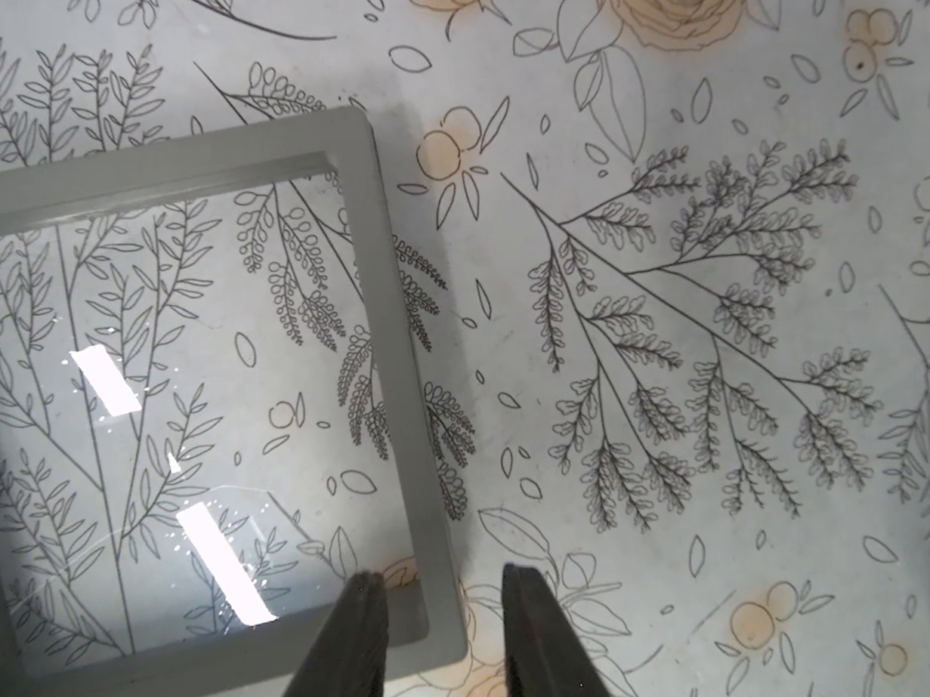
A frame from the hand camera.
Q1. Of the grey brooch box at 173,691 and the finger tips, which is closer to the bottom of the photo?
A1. The grey brooch box at 173,691 is closer to the bottom edge than the finger tips.

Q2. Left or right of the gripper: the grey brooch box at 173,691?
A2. The grey brooch box at 173,691? left.

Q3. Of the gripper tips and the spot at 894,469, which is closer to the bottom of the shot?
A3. The gripper tips are closer to the bottom edge than the spot at 894,469.

